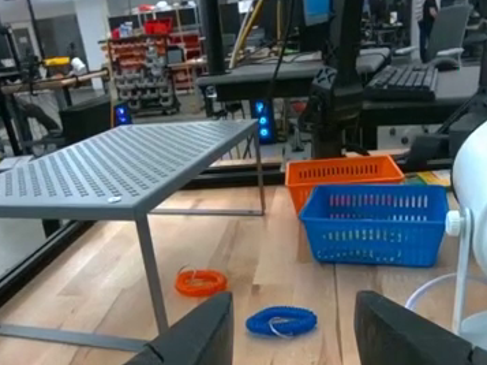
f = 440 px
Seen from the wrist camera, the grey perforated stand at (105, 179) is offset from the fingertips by fifteen centimetres to the left.
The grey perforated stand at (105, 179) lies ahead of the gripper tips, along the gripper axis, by twenty-nine centimetres.
